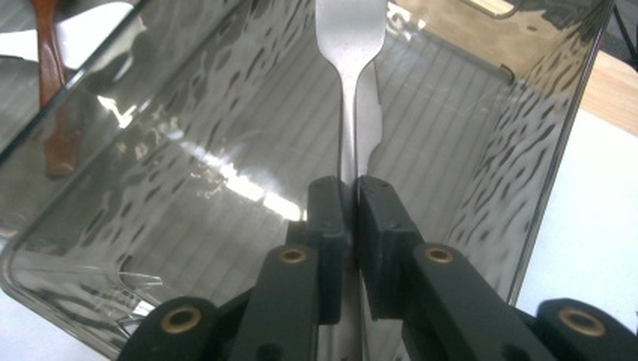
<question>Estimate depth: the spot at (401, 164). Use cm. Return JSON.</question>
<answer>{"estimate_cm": 20.9}</answer>
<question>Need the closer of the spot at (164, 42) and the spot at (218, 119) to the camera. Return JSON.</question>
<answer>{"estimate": "spot at (164, 42)"}</answer>
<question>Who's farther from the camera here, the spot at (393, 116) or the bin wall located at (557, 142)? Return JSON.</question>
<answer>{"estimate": "spot at (393, 116)"}</answer>
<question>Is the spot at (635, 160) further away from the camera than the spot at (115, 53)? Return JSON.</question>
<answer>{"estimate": true}</answer>
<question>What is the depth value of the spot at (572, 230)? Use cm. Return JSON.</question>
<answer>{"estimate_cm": 21.1}</answer>
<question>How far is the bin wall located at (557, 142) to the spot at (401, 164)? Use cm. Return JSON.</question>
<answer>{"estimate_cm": 8.4}</answer>
